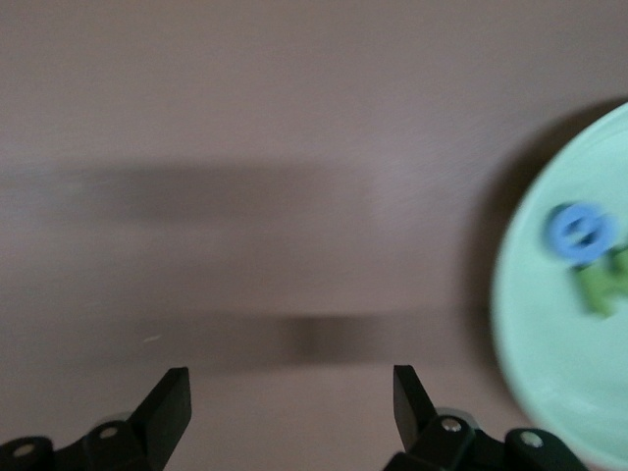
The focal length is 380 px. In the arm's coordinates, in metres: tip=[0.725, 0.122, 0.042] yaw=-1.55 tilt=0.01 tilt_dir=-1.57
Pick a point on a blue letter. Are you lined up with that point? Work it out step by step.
Blue letter: at (581, 233)
Going straight down, the gripper lands at: (295, 337)
Offset right in the image: about 0.147 m
Offset up in the image: about 0.056 m
Image right, in the arm's axes = (cos(yaw), sin(yaw)) = (cos(-1.55), sin(-1.55)) = (0.021, -1.000)
Image up, in the arm's axes = (-sin(yaw), cos(yaw)) = (1.000, 0.021)
Move = offset right * image right + offset up * image up = 0.147 * (0.021, -1.000) + 0.056 * (1.000, 0.021) = (0.059, -0.146) m
Goal = tip + move = (0.725, 0.122) + (0.059, -0.146) = (0.784, -0.024) m
Length of the move = sqrt(0.059^2 + (-0.146)^2) = 0.157 m
Lined up (within 0.02 m)? 0.157 >= 0.02, so no
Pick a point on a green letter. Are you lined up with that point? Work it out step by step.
Green letter: at (605, 285)
Going straight down, the gripper lands at: (295, 337)
Offset right in the image: about 0.164 m
Offset up in the image: about 0.029 m
Image right, in the arm's axes = (cos(yaw), sin(yaw)) = (cos(-1.55), sin(-1.55)) = (0.021, -1.000)
Image up, in the arm's axes = (-sin(yaw), cos(yaw)) = (1.000, 0.021)
Move = offset right * image right + offset up * image up = 0.164 * (0.021, -1.000) + 0.029 * (1.000, 0.021) = (0.032, -0.163) m
Goal = tip + move = (0.725, 0.122) + (0.032, -0.163) = (0.757, -0.041) m
Length of the move = sqrt(0.032^2 + (-0.163)^2) = 0.166 m
Lined up (within 0.02 m)? 0.166 >= 0.02, so no
